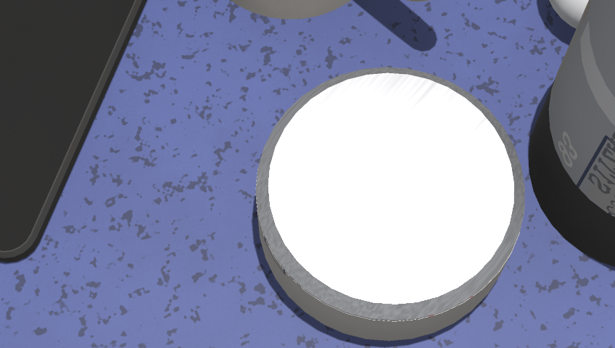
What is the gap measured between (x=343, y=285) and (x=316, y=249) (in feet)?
0.046

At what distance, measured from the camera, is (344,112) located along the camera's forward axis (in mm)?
413

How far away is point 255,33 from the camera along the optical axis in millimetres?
462

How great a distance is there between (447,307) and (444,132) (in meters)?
0.056

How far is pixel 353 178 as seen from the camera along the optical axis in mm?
405

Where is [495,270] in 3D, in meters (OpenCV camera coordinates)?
(0.058, 0.030, 0.398)

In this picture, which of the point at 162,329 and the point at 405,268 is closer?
the point at 405,268

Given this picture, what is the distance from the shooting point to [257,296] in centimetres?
42.8

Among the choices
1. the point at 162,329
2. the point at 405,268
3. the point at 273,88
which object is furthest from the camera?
the point at 273,88

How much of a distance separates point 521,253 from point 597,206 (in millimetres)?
43

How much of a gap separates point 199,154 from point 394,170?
76 mm

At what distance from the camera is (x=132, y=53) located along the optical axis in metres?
0.459

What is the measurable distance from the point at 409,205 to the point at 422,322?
0.036 metres

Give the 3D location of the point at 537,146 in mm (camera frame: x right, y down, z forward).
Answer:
(76, -9, 427)

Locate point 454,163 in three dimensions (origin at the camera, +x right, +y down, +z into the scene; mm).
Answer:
(46, -3, 407)

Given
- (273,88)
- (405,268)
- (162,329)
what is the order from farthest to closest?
(273,88), (162,329), (405,268)

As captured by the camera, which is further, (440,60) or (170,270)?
(440,60)

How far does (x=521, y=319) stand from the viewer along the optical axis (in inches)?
16.74

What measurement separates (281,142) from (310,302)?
0.168 feet

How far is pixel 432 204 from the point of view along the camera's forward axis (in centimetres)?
40.2

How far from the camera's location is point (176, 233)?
1.427ft

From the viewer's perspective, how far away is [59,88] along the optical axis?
1.459ft

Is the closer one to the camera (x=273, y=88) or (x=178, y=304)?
(x=178, y=304)
